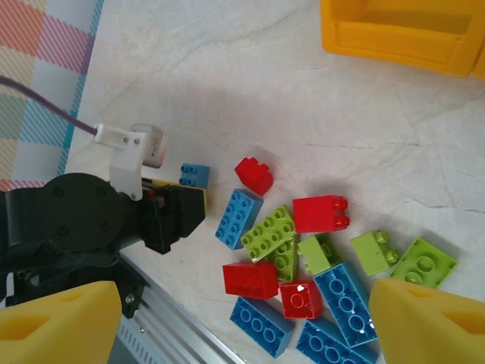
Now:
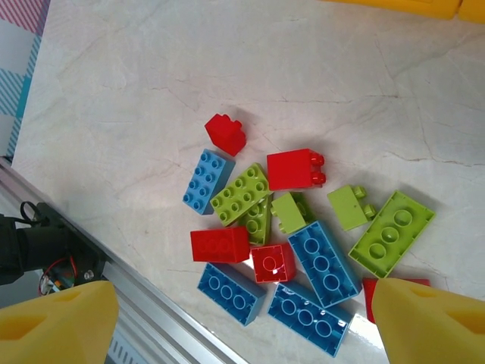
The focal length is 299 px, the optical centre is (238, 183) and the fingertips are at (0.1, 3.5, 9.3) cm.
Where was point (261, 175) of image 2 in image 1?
[288, 217]
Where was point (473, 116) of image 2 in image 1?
out of view
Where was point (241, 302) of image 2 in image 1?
[271, 335]
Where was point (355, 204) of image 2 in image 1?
[377, 250]
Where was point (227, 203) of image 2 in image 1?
[256, 241]
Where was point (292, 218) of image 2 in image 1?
[317, 259]
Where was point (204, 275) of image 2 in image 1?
[236, 307]
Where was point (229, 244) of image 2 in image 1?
[258, 280]
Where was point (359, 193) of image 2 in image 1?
[381, 240]
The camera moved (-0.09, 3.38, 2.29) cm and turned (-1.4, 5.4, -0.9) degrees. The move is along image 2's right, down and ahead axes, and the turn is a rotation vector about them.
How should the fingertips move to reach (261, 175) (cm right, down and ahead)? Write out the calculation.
In image 1: (288, 217)
Lens distortion: small
With the camera's turn undone = (288, 217) rotated by (1.4, -5.4, 0.9) degrees = (259, 210)
Parallax in y = 210 - 175 = 35 px
Pixels from centre = 210 - 183 = 27 px
Depth = (focal length · move down - pixels from centre · move ahead) / parallax = (299 · 3.38 - 27 · 2.29) / 35 = (1010.62 - 61.83) / 35 = 948.79 / 35 = 27.1 cm
Right of the camera = (x - centre x) · depth / focal length = (261 - 238) · 27.1 / 299 = 2.1 cm
Down from the camera = (y - centre y) · depth / focal length = (175 - 183) · 27.1 / 299 = -0.7 cm
Offset = (right, down, depth) - fingertips = (2.1, -0.7, 27.1) - (0.1, 3.5, 9.3) = (2.0, -4.2, 17.8) cm
Between the fingers? no
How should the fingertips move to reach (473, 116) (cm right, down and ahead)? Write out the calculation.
In image 1: out of view, so can't triangulate
Estimated depth ≈ 21.3 cm
Right of the camera ≈ 16.9 cm
Down from the camera ≈ -4.8 cm
Offset = (right, down, depth) - fingertips = (16.9, -4.8, 21.3) - (0.1, 3.5, 9.3) = (16.8, -8.3, 12.0) cm
Between the fingers? no
